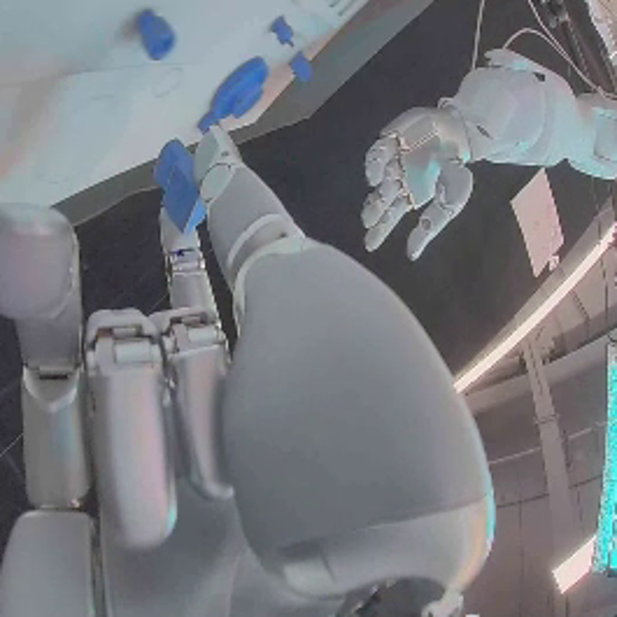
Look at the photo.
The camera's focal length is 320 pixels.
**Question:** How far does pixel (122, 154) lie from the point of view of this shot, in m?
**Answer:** Close to 0.194 m.

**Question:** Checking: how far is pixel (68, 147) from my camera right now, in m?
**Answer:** That's 0.132 m.

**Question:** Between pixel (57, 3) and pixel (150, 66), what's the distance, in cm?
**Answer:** My estimate is 8.7 cm.

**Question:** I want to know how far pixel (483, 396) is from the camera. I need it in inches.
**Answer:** I'd estimate 125.7 in.

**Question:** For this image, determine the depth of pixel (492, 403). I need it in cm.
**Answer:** It's about 307.7 cm away.

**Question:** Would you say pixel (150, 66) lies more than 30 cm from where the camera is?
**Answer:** No

